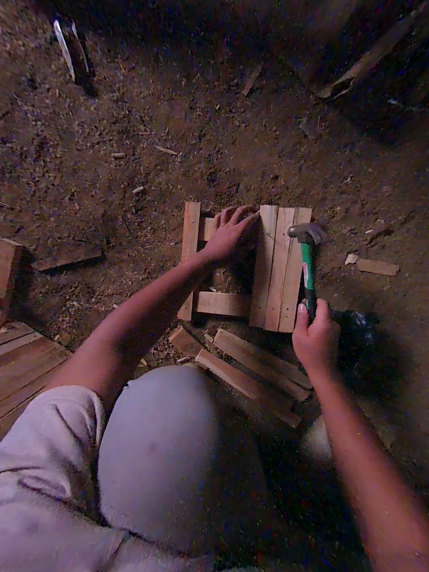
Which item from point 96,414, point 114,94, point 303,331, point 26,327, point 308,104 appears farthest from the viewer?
point 26,327

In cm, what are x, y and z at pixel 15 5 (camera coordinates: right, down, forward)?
(-42.4, -59.7, 42.8)

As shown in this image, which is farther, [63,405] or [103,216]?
[103,216]

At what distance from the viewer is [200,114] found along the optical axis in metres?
0.451

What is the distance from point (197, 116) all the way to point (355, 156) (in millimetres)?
363

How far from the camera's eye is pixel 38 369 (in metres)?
0.500

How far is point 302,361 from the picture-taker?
37.5 cm

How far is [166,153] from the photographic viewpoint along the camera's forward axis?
47.7 cm

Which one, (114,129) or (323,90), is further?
(114,129)

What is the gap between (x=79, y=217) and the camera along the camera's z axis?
20.02 inches

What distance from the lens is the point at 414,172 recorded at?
0.418m

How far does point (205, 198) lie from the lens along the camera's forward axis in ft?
1.603

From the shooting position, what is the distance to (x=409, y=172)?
421 millimetres

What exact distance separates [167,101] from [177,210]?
0.234m

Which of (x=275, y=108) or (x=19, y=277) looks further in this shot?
(x=19, y=277)

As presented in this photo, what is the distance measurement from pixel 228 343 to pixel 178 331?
141mm

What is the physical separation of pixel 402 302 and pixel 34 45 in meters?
1.014

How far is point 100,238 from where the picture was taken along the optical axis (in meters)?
0.525

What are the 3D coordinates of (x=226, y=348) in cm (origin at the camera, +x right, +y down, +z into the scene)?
(3.3, 16.9, 54.6)

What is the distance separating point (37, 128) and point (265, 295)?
676 mm

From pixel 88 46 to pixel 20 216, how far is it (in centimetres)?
41.8

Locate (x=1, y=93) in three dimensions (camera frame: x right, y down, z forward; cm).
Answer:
(-49.9, -45.2, 47.2)

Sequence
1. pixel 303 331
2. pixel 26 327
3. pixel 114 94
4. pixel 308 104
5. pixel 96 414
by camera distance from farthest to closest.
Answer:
pixel 26 327, pixel 114 94, pixel 308 104, pixel 303 331, pixel 96 414
